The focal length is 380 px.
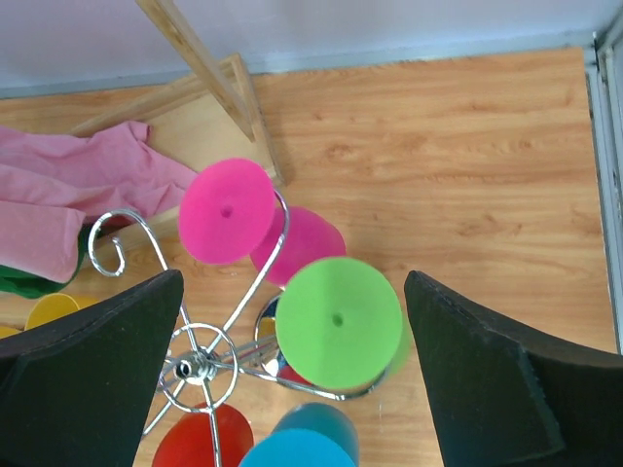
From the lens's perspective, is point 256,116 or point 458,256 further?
point 256,116

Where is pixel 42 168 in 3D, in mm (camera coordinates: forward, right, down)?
(642, -456, -107)

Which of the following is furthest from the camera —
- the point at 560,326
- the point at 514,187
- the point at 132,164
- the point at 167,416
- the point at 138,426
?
the point at 132,164

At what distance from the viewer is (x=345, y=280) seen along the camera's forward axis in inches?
8.99

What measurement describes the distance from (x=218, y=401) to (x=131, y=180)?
52.5 cm

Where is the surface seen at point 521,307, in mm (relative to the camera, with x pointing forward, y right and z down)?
(504, 285, 103)

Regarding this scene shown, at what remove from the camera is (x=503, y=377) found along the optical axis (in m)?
0.08

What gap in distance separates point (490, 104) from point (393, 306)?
483 millimetres

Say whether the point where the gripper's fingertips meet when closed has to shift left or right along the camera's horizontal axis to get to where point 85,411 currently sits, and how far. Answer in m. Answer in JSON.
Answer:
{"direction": "left", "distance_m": 0.045}

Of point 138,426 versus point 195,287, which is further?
point 195,287

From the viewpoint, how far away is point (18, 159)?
640 millimetres

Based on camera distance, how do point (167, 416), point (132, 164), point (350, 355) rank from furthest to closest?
1. point (132, 164)
2. point (167, 416)
3. point (350, 355)

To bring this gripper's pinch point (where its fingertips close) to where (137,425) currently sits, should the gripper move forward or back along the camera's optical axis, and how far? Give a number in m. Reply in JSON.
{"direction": "back", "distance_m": 0.037}

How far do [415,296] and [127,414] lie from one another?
100 mm

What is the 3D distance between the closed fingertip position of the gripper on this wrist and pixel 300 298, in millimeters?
85

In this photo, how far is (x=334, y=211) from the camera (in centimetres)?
58.8

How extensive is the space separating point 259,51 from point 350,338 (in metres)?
0.59

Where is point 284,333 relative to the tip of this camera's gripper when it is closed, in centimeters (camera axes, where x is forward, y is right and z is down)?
(7.6, -0.8, 4.1)

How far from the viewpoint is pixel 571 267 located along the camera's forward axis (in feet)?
1.65

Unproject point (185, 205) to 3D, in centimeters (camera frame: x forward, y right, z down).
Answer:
(26.9, -8.8, -1.8)

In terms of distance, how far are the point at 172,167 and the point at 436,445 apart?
1.885 ft

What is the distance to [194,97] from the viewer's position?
0.68 metres

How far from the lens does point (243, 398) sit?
556 mm

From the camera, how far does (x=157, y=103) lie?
665 millimetres

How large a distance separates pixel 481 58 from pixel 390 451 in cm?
59.5

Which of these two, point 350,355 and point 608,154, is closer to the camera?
point 350,355

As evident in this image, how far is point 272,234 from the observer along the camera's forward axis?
0.28m
